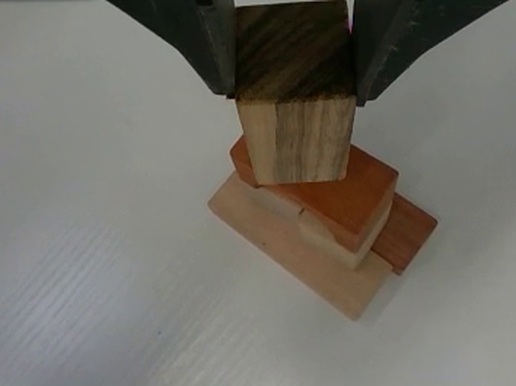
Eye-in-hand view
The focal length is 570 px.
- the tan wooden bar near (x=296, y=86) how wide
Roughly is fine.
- 0.03 m
